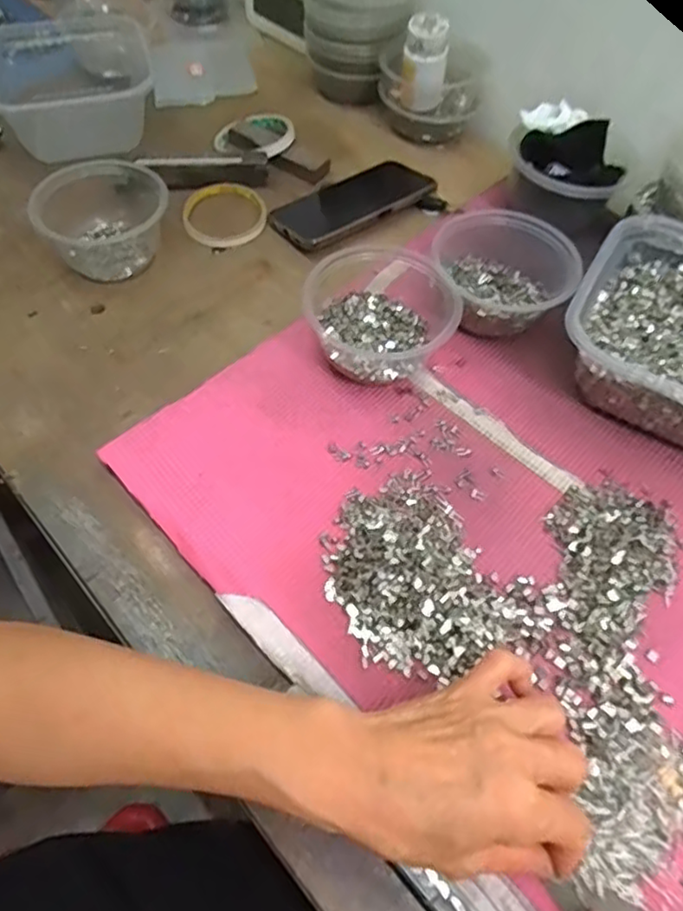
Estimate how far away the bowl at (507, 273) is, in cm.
53.1
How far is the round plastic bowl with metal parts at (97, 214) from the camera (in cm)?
57.9
